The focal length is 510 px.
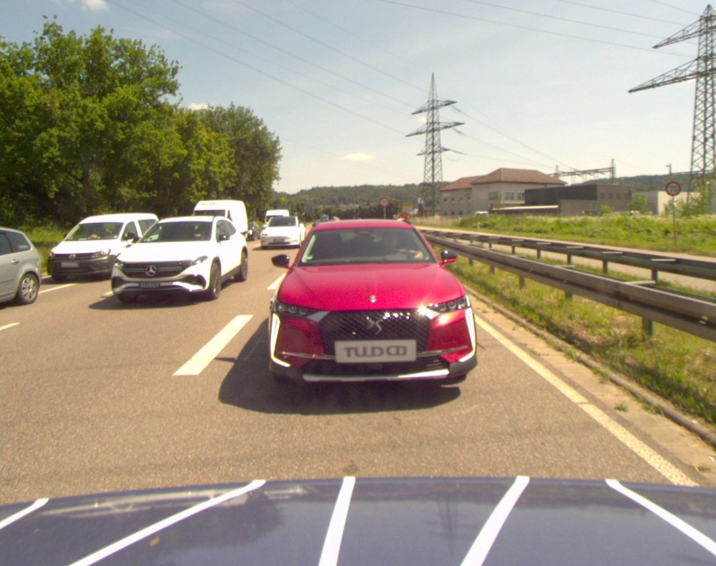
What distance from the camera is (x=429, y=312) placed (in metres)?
4.25

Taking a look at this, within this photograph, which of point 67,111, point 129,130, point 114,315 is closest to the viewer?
point 114,315

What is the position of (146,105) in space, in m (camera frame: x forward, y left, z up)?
(21.72, 9.39, 7.87)

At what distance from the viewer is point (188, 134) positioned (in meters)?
32.6

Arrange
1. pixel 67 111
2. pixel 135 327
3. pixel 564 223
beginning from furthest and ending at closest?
pixel 564 223, pixel 67 111, pixel 135 327

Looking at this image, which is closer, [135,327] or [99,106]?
[135,327]

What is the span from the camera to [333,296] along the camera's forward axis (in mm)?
4613

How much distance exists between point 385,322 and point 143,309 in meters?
7.08

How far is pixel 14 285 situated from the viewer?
9469 millimetres

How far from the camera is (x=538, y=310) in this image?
8028 millimetres

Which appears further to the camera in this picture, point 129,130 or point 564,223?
point 564,223

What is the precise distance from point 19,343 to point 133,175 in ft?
58.9

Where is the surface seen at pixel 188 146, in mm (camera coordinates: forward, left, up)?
(32644, 11227, 8988)

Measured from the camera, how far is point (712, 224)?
2976 centimetres

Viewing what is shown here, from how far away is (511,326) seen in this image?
7.40 metres

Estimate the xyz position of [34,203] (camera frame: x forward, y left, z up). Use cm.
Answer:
(3944, 2560, 631)

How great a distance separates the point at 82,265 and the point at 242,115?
4269cm

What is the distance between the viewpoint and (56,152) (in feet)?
62.2

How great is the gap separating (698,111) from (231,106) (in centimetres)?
5051

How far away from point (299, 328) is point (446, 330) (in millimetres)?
1201

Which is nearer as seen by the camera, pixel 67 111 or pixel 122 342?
pixel 122 342

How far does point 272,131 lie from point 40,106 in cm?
3711

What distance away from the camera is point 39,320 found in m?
9.04
